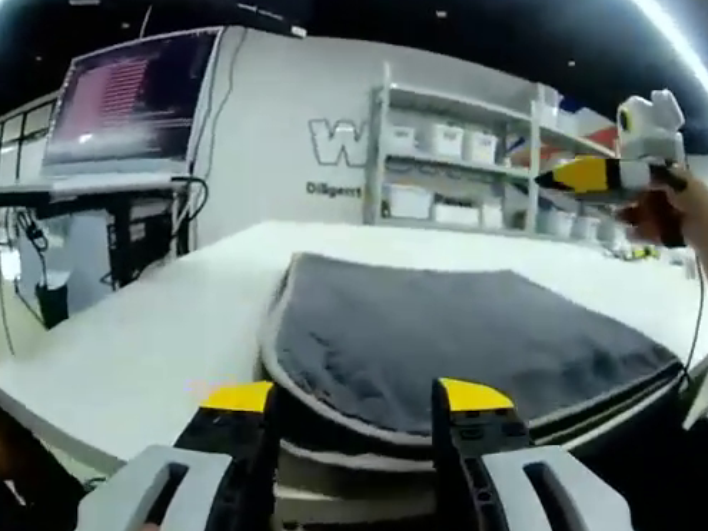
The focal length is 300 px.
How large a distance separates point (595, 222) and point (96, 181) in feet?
13.609

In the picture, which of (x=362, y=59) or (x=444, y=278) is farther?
(x=362, y=59)

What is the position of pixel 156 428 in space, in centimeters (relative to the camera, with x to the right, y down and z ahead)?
(-9.2, 7.8, 10.6)

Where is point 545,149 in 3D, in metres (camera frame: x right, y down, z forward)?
(2.347, -1.377, 2.974)

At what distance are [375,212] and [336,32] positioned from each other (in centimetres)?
199.4

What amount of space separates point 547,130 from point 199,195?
3528 millimetres

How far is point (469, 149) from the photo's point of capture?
7.593ft

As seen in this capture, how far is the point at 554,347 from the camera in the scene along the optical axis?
20.7 centimetres

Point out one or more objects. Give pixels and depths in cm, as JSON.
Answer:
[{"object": "monitor", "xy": [132, 93], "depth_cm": 31.9}, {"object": "white table", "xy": [132, 349], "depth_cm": 16.5}, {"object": "dark grey folded towel", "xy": [446, 337], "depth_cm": 22.8}]

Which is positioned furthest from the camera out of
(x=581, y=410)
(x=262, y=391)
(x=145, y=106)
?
(x=145, y=106)

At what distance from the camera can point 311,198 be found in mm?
2834

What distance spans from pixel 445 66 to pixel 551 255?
289.2 cm

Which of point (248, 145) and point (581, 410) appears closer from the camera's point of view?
point (581, 410)

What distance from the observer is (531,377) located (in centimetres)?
16.7

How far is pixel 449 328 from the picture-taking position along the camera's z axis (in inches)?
9.62

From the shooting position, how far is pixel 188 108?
0.336m

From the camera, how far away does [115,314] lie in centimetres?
20.8

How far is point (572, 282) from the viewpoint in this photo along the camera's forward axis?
0.462 metres
